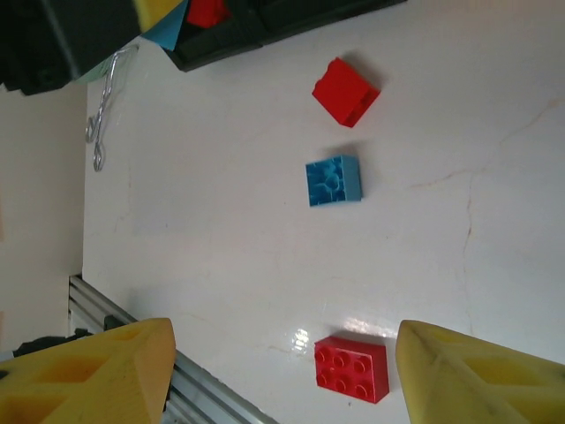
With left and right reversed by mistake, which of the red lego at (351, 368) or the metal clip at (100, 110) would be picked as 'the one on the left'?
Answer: the red lego
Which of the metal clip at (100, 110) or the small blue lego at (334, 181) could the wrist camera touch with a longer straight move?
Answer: the metal clip
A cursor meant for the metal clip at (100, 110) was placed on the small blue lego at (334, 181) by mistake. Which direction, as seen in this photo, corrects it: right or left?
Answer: left
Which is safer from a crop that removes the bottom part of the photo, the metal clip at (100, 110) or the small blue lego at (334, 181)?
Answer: the metal clip
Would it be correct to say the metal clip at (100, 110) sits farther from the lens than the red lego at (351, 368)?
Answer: yes
